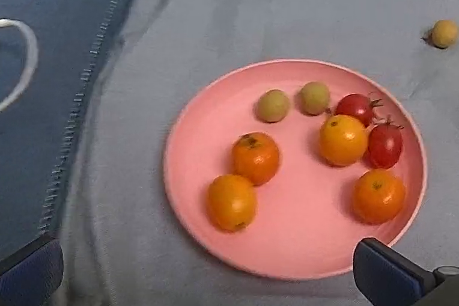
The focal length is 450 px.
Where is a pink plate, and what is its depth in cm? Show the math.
Position in the image: (304, 231)
Endpoints: (164, 169), (426, 169)
Size in pixels = 426 − 164 = 262 px
True size ≈ 19.8 cm
Depth = focal length × true size / size in pixels = 450 × 19.8 / 262 = 34.0 cm
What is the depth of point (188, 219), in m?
0.310
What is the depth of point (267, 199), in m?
0.329
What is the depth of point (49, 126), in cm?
32.1
